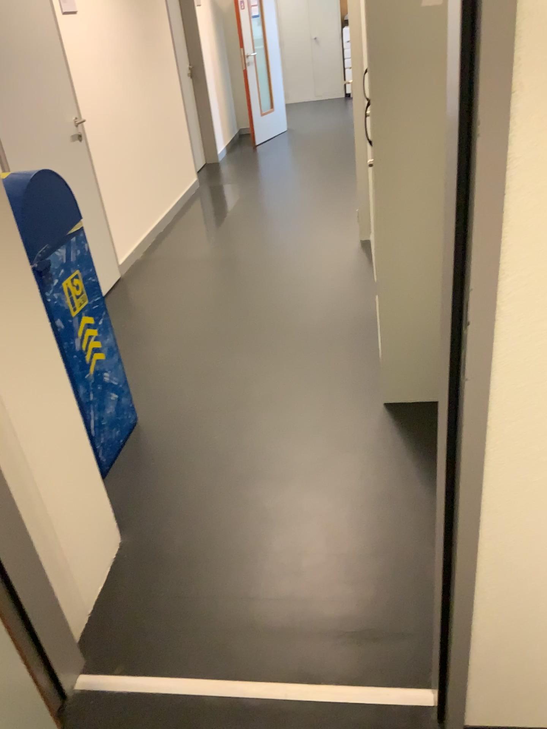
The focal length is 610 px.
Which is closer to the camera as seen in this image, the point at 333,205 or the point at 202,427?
the point at 202,427

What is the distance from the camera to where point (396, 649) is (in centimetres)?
154

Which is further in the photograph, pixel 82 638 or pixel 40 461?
pixel 82 638

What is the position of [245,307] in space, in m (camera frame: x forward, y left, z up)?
(3.47, 0.15, 0.28)

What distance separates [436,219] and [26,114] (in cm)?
217

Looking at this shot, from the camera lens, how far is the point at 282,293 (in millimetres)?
3582

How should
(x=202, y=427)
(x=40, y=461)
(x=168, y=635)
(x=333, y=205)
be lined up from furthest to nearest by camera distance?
(x=333, y=205) → (x=202, y=427) → (x=168, y=635) → (x=40, y=461)

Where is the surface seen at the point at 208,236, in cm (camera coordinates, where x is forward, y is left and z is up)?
(463, 49, 92)

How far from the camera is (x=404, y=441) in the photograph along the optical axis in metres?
2.28

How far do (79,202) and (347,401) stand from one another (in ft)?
6.99

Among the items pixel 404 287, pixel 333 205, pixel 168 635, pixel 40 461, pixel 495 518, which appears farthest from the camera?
pixel 333 205

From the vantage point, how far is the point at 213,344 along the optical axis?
10.2ft

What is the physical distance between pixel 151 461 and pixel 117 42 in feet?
10.4

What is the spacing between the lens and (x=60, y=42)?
335cm

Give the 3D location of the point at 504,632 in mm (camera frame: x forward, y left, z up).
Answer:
(1163, -443, -527)

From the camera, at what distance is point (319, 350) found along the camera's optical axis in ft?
9.66

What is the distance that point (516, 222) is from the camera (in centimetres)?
78

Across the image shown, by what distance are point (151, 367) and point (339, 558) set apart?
4.98 ft

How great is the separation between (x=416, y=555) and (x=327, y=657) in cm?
41

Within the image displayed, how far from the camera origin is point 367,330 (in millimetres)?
3066

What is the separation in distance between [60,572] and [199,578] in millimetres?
424

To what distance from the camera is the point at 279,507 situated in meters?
2.04

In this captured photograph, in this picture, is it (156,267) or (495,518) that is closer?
(495,518)
